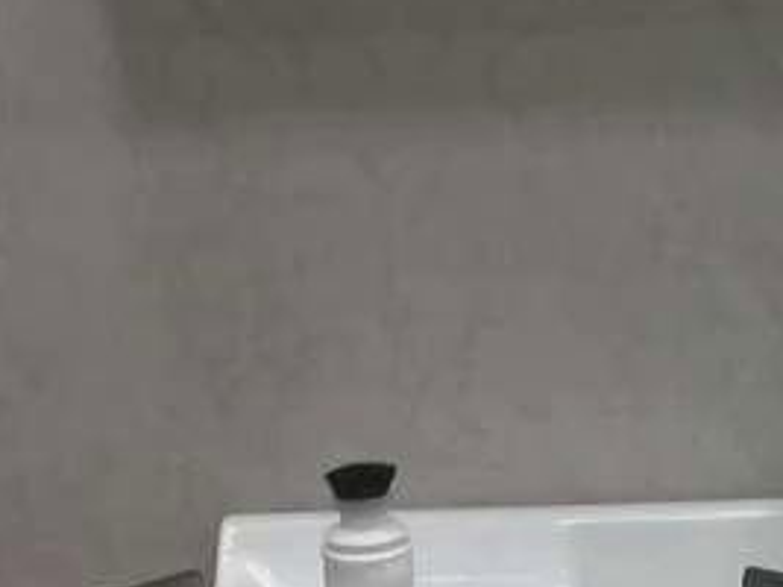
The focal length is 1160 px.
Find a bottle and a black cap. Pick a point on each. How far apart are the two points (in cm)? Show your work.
Bottle: pixel (368, 544), depth ≈ 48.9 cm
Black cap: pixel (356, 479), depth ≈ 49.6 cm
Gap in the image plane ≈ 2.7 cm
Depth gap = 49.6 - 48.9 = 0.7 cm
Straight-line distance = √(gap in the image plane² + depth gap²) = √(2.7² + 0.7²) = 2.8 cm
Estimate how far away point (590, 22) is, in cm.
68.5
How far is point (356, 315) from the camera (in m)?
0.700
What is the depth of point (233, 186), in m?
0.687
